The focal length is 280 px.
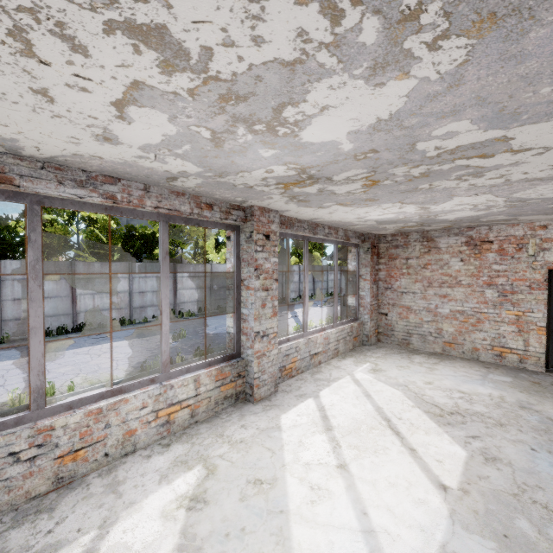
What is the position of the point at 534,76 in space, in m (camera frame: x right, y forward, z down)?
(1.35, 1.45, -1.05)

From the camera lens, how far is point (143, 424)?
3.35 metres

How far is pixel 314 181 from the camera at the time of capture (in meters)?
3.22

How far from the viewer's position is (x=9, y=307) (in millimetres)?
13133

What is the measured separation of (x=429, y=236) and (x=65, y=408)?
26.3ft

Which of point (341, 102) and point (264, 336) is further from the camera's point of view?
point (264, 336)

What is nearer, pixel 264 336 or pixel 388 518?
pixel 388 518

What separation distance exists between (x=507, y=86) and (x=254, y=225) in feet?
10.8

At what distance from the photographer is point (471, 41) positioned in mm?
1225

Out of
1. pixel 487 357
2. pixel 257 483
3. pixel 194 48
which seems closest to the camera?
pixel 194 48

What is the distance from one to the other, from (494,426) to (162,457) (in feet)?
14.5

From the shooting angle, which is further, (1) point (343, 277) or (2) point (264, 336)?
(1) point (343, 277)

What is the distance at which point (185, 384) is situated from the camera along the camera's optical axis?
148 inches

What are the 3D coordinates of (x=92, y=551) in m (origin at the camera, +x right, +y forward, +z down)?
(-1.43, 2.14, 2.13)

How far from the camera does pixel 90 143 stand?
2234 mm

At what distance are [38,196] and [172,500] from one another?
3175mm

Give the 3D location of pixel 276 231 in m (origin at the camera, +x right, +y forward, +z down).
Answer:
(-0.01, 4.78, -0.78)

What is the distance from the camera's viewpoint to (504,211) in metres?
4.83

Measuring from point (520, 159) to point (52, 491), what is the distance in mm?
5469

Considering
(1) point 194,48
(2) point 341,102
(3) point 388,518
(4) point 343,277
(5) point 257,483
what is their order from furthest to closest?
(4) point 343,277
(5) point 257,483
(3) point 388,518
(2) point 341,102
(1) point 194,48

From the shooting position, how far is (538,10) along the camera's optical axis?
1081 millimetres

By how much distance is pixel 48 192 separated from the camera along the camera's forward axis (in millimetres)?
2641

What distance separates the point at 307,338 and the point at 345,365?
117 centimetres
